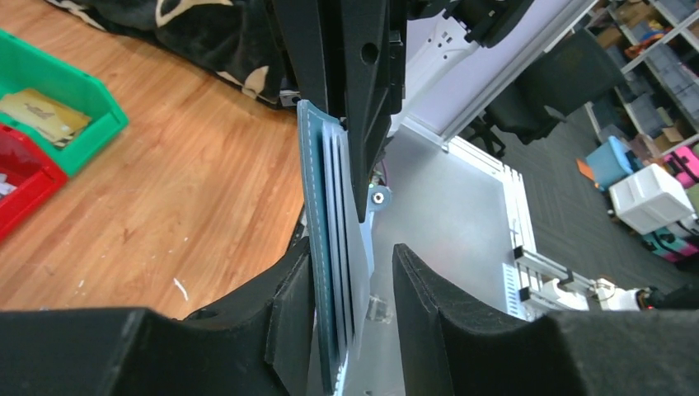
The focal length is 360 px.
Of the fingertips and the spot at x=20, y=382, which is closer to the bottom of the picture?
the spot at x=20, y=382
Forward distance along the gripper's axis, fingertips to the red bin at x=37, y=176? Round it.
approx. 19 centimeters
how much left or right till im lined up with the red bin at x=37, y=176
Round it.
37 centimeters left
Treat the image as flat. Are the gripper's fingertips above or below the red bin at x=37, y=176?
below
